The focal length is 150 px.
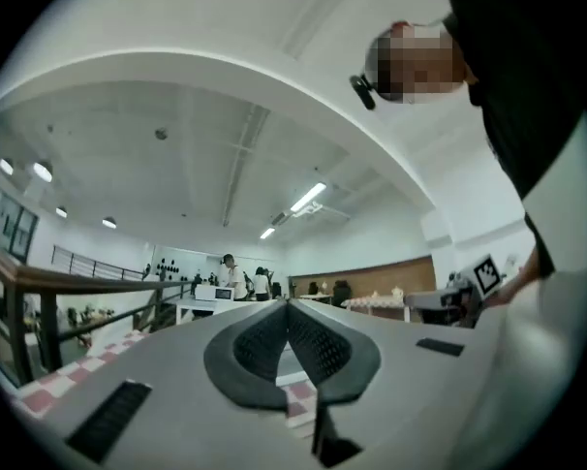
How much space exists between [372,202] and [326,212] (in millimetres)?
1192

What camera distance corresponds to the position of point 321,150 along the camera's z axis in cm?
254.8

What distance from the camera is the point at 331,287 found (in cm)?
420.8

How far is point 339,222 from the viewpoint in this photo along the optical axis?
4248 millimetres

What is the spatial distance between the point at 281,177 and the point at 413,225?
3051mm

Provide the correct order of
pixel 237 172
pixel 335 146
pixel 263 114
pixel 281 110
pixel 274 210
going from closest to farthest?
pixel 281 110 → pixel 263 114 → pixel 335 146 → pixel 237 172 → pixel 274 210

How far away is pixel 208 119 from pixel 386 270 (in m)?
4.593

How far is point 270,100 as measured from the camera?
2.396 feet

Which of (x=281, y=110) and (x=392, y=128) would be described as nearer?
(x=281, y=110)

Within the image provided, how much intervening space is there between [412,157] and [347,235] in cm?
246.3

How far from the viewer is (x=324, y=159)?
274.0 centimetres

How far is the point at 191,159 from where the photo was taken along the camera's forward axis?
8.690ft

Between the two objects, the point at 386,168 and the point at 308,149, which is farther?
the point at 308,149

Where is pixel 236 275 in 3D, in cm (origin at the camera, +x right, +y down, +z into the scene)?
(-104.5, 76.1, 254.7)

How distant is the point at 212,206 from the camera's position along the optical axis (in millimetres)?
4599

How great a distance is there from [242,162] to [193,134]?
45.28 inches

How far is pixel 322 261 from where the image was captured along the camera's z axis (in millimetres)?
4644

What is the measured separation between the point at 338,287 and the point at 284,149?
361.6 cm

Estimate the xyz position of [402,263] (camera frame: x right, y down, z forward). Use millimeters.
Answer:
(2243, 585, 2613)

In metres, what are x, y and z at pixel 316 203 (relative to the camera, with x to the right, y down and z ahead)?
(0.517, -0.702, 3.242)

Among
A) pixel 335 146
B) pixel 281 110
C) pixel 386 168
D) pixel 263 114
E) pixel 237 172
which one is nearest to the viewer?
pixel 281 110

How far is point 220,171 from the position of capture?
10.168 ft

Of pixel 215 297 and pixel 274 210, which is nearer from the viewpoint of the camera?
pixel 215 297
